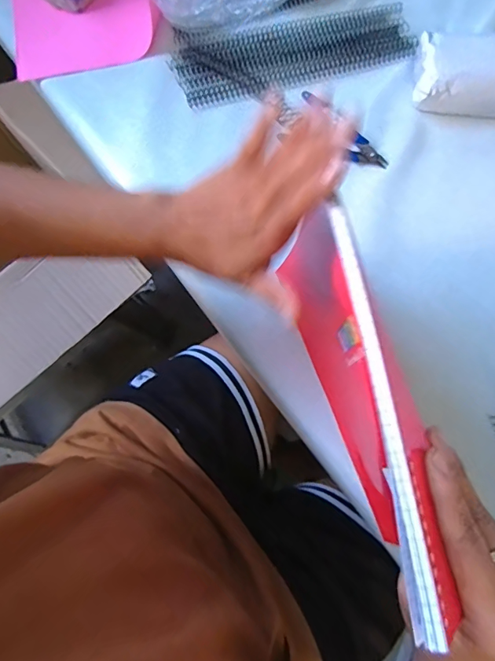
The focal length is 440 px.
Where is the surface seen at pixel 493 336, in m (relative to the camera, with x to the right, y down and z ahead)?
(0.233, 0.003, 0.415)

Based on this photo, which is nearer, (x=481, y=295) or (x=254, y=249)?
(x=254, y=249)

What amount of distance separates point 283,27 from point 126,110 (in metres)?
0.21

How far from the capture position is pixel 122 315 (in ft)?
4.01

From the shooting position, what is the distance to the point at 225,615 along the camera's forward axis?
32.5 centimetres

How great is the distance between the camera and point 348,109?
469mm

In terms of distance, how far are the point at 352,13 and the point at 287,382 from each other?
1.493 feet

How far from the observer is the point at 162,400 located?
54.6 cm

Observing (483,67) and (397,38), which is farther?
(397,38)

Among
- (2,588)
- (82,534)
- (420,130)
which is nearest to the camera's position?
(2,588)

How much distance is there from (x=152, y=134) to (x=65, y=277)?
22.3cm

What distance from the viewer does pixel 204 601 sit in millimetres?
315

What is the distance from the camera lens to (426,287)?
1.385 feet

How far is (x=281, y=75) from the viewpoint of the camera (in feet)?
1.58

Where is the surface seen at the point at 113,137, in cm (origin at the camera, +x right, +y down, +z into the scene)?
(-15.1, -22.1, 48.1)

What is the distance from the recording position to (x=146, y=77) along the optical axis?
0.49 meters

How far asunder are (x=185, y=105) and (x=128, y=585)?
1.475 feet

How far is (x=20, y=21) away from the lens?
499mm

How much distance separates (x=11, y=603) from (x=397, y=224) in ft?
1.33

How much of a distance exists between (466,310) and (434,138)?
197 millimetres

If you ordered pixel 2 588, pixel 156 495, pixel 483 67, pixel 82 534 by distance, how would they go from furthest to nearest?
pixel 483 67 → pixel 156 495 → pixel 82 534 → pixel 2 588

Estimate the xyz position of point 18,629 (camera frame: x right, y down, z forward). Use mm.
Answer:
(-92, 118, 204)
